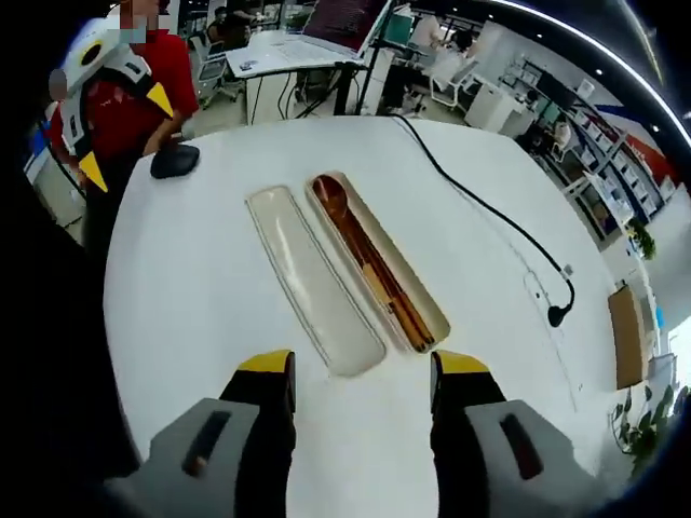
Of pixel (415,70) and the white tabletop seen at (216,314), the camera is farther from pixel (415,70).
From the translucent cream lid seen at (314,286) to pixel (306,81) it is 2413 mm.
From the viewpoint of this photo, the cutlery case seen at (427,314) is 213 mm away.
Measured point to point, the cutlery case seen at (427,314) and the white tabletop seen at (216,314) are 205 mm apart.
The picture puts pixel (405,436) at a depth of 156 mm.
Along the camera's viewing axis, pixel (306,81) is 1790 mm out.
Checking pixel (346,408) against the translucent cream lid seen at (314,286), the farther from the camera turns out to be the translucent cream lid seen at (314,286).
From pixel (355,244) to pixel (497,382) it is 232 mm.
